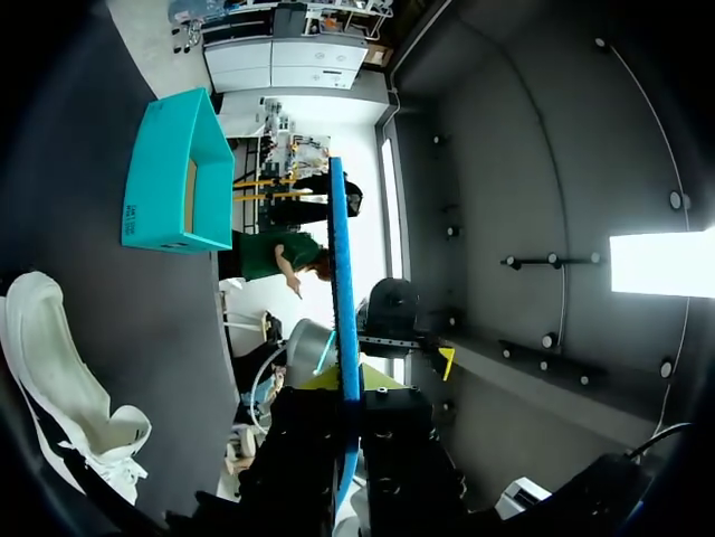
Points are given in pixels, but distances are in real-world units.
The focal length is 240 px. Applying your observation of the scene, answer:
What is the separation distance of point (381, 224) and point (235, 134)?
2397 millimetres

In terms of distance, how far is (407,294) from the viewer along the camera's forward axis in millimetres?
313

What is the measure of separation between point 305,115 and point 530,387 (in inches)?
172.02

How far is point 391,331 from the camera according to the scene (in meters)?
0.31

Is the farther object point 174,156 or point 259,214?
point 259,214

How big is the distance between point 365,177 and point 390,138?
726 millimetres

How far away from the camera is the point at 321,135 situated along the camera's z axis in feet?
10.36

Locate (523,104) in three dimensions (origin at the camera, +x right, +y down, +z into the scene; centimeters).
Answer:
(173.2, -174.7, 147.4)

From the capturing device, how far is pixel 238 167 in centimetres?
277.0

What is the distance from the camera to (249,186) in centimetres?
248.0

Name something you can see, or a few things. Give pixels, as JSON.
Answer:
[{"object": "shoe", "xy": [56, 382]}, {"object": "insole", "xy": [341, 291]}]

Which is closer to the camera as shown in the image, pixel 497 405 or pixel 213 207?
pixel 213 207

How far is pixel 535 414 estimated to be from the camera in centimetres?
163.6

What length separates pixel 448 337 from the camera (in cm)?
303.7

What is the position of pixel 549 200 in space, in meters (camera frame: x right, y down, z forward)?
(1.804, -0.684, 1.567)

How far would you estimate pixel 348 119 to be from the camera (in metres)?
3.18

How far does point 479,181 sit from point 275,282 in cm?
292.4

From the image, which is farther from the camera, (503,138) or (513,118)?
(503,138)
